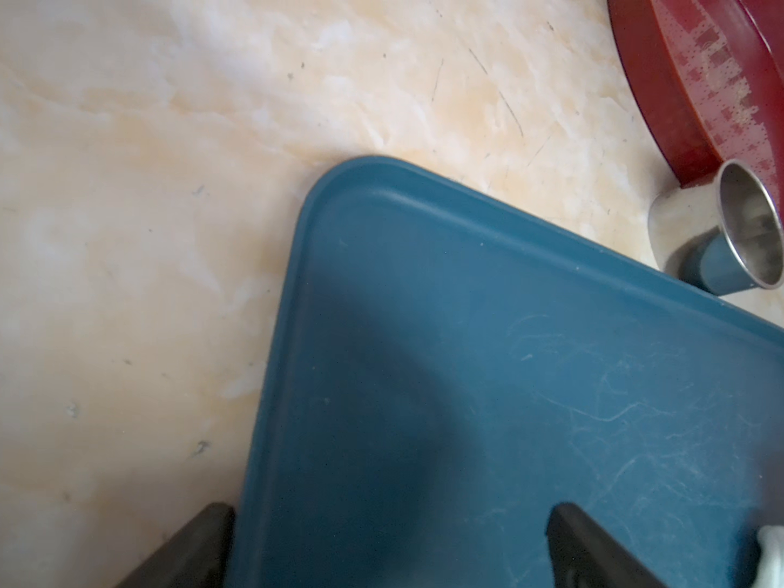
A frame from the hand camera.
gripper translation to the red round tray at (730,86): Right: 291 mm, up: 115 mm, forward: 297 mm
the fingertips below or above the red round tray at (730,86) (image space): Below
